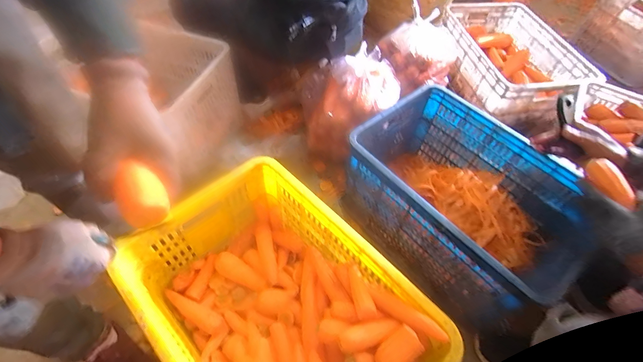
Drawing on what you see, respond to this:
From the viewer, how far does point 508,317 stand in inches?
25.54

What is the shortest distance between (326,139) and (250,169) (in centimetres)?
34.8

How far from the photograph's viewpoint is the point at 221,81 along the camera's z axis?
0.959 m

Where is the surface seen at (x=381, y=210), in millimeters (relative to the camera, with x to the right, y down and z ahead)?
(161, 78, 824)

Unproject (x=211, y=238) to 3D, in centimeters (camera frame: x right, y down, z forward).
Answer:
(-25.6, 13.3, 71.0)

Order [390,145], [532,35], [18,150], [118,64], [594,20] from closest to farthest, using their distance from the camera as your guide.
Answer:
1. [118,64]
2. [18,150]
3. [390,145]
4. [532,35]
5. [594,20]

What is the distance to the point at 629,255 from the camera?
49.0 cm

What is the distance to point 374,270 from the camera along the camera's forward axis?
580 millimetres

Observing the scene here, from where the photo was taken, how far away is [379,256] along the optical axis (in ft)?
1.874

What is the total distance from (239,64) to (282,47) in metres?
0.362

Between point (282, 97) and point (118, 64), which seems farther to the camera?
point (282, 97)

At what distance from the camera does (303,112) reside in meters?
1.121

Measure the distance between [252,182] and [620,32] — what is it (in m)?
2.069

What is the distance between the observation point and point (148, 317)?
0.484 metres

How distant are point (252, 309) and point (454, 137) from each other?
2.479ft

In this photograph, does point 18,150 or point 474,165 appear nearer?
point 18,150

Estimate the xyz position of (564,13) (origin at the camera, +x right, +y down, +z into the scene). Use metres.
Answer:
(1.673, -1.153, 2.108)

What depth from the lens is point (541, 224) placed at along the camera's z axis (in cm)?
89.4

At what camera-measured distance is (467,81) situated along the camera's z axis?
116.4 cm

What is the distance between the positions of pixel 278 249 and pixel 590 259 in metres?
0.679

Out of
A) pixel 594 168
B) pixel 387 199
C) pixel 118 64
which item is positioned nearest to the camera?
pixel 118 64

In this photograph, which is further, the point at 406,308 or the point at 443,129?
the point at 443,129

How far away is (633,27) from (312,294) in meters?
1.979
